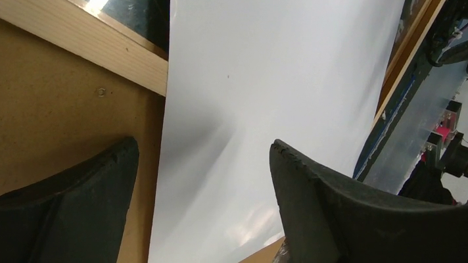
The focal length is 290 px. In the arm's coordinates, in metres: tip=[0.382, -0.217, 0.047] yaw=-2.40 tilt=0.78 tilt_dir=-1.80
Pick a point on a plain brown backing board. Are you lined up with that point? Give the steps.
Plain brown backing board: at (25, 121)
Going straight down, the gripper lands at: (186, 130)
Error right in the picture: about -0.073 m
Error up in the picture: about 0.027 m
Picture right, in the arm's axes = (cos(yaw), sin(yaw)) = (cos(-2.40), sin(-2.40)) = (-0.737, -0.675)
Picture up, in the arm's axes = (-sin(yaw), cos(yaw)) = (0.675, -0.737)
Move = error right * picture right + error up * picture up = -0.073 * (-0.737, -0.675) + 0.027 * (0.675, -0.737) = (0.072, 0.029) m
Target = tip + move = (0.382, -0.217) + (0.072, 0.029) = (0.454, -0.188) m
Length of the move = sqrt(0.072^2 + 0.029^2) = 0.078 m
Lined up (within 0.02 m)? 0.078 >= 0.02, so no
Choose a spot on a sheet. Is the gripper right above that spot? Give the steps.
Sheet: at (284, 14)
Going straight down, the gripper lands at: (186, 130)
Error right in the picture: about 0.078 m
Error up in the picture: about 0.055 m
Picture right, in the arm's axes = (cos(yaw), sin(yaw)) = (cos(-2.40), sin(-2.40)) = (-0.737, -0.675)
Picture up, in the arm's axes = (-sin(yaw), cos(yaw)) = (0.675, -0.737)
Move = error right * picture right + error up * picture up = 0.078 * (-0.737, -0.675) + 0.055 * (0.675, -0.737) = (-0.020, -0.093) m
Target = tip + move = (0.382, -0.217) + (-0.020, -0.093) = (0.362, -0.310) m
Length of the move = sqrt((-0.020)^2 + (-0.093)^2) = 0.095 m
Lined up (within 0.02 m)? 0.095 >= 0.02, so no
